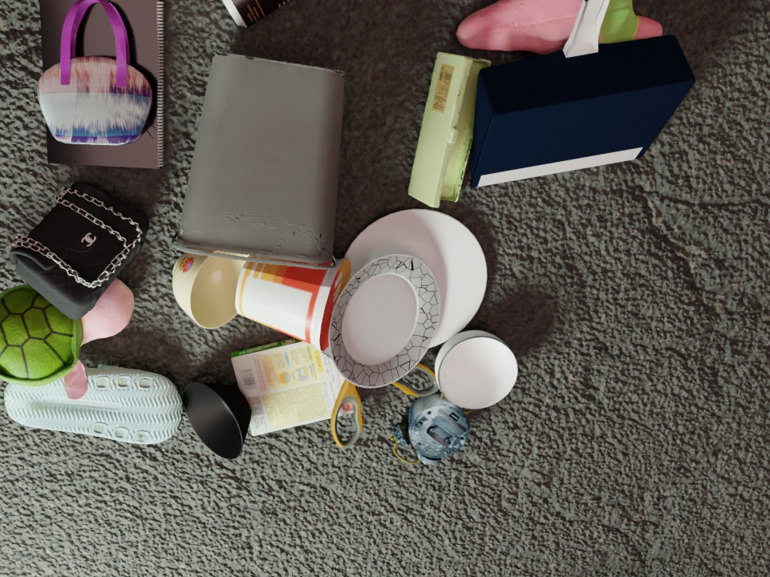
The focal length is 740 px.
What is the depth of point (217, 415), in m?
1.025
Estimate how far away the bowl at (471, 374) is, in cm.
105.0
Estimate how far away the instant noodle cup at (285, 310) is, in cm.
96.8
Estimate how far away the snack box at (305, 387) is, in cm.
106.7
